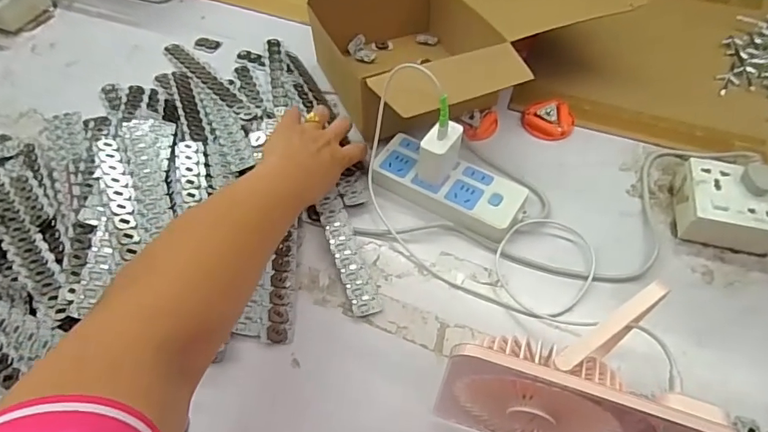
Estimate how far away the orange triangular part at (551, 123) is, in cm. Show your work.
Endpoints: (521, 120), (574, 120)
Real size ≈ 6.9 cm
Size in the image = 574 − 521 = 53 px
Focal length ≈ 480 px
Distance from the camera = focal length × real size ÷ size in the image = 480 × 6.9 ÷ 53 = 62.5 cm
